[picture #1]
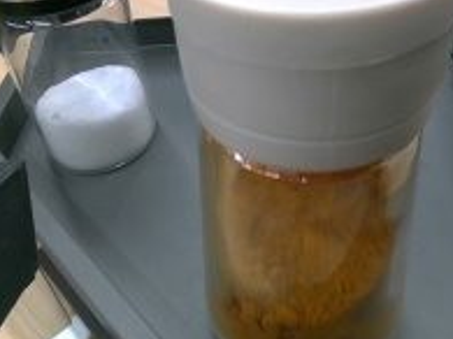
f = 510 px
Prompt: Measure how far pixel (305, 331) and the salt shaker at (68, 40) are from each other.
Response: Roughly 14.3 centimetres

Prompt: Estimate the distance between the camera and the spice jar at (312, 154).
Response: Roughly 10.0 centimetres

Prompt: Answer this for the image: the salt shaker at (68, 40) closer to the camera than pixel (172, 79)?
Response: Yes

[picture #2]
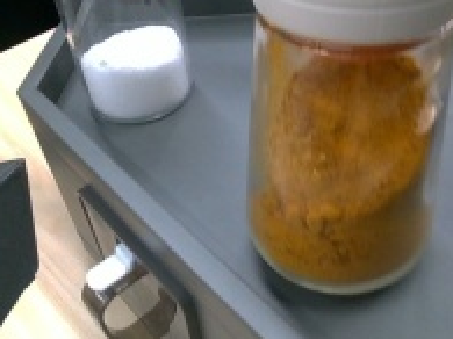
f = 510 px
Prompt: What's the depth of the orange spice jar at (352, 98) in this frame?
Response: Roughly 12.9 centimetres

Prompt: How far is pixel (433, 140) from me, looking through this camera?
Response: Roughly 14.8 centimetres

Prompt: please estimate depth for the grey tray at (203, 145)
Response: Roughly 25.3 centimetres

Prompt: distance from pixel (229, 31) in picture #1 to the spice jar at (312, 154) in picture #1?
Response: Roughly 3.0 centimetres

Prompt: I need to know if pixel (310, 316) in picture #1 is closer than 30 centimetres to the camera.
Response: Yes

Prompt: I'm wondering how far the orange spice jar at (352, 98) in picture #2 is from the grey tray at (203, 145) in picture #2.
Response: Roughly 13.2 centimetres

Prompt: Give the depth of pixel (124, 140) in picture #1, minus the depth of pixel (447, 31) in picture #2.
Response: 12.1 centimetres

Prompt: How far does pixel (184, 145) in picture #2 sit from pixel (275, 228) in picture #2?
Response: Roughly 9.8 centimetres

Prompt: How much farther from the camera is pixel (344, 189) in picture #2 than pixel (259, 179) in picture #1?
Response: 3.5 centimetres

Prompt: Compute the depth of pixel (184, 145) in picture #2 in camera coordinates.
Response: Roughly 25.4 centimetres

